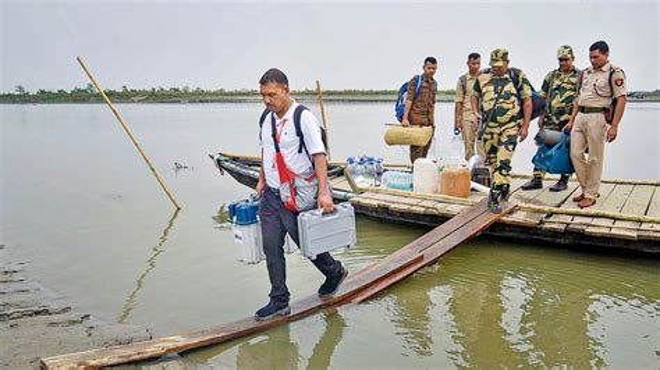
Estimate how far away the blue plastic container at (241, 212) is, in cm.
418.8
